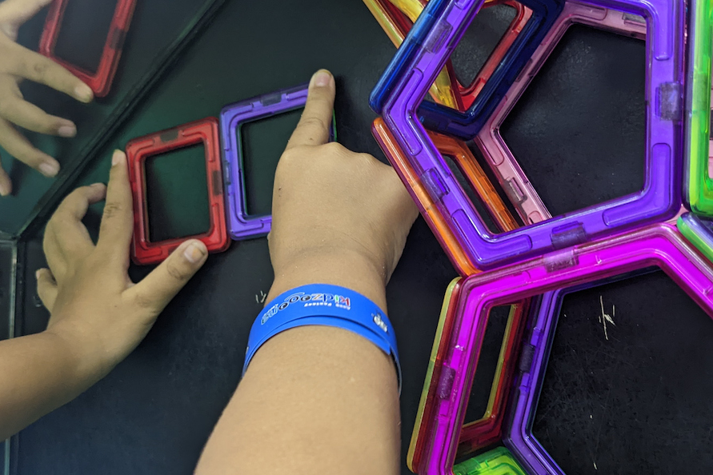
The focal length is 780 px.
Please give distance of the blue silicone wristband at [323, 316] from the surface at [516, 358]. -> roughly 5.3 inches
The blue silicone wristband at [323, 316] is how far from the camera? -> The camera is 11.8 inches from the blue silicone wristband at [323, 316].
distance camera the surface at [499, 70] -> Estimated at 15.0 inches.
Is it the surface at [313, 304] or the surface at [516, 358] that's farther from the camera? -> The surface at [516, 358], it's more distant.
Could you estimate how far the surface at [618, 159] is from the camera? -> About 14.5 inches.
